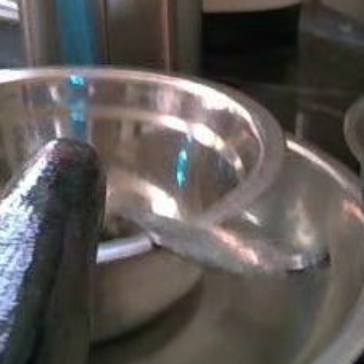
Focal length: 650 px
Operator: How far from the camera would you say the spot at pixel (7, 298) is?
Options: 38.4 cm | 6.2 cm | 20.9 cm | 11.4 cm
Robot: 6.2 cm
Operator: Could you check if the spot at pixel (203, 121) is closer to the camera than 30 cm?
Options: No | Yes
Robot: Yes
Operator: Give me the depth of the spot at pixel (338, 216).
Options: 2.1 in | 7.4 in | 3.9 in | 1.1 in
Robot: 7.4 in
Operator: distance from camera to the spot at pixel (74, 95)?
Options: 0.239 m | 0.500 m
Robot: 0.239 m
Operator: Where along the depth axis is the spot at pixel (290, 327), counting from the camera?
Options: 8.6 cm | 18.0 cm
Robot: 18.0 cm
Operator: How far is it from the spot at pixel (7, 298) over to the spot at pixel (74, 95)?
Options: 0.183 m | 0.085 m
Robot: 0.183 m
